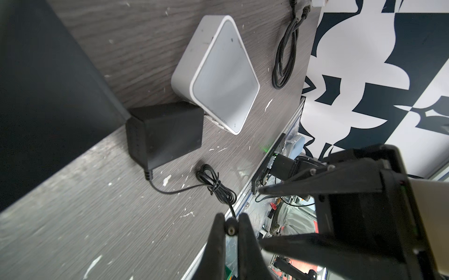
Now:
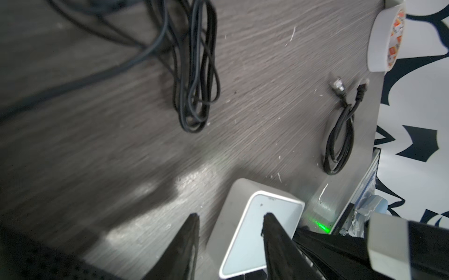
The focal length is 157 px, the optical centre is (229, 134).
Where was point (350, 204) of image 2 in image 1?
[282, 133]
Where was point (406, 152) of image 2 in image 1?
[320, 98]
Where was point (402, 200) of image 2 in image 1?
[313, 138]
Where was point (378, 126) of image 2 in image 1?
[306, 76]
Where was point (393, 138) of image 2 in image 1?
[315, 87]
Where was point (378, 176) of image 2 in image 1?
[300, 121]
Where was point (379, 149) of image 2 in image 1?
[305, 97]
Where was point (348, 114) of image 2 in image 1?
[295, 26]
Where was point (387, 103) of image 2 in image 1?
[315, 55]
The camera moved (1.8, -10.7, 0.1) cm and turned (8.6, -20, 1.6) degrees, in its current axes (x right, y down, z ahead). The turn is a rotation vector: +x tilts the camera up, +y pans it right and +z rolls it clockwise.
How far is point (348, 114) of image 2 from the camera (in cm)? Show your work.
Same point in image 1: (295, 26)
Lens distortion: small, but non-square pixels can throw off triangulation
Estimated depth ≈ 22.9 cm
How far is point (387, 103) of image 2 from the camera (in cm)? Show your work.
Same point in image 1: (315, 55)
Lens distortion: small, but non-square pixels can throw off triangulation
Estimated depth ≈ 42.5 cm
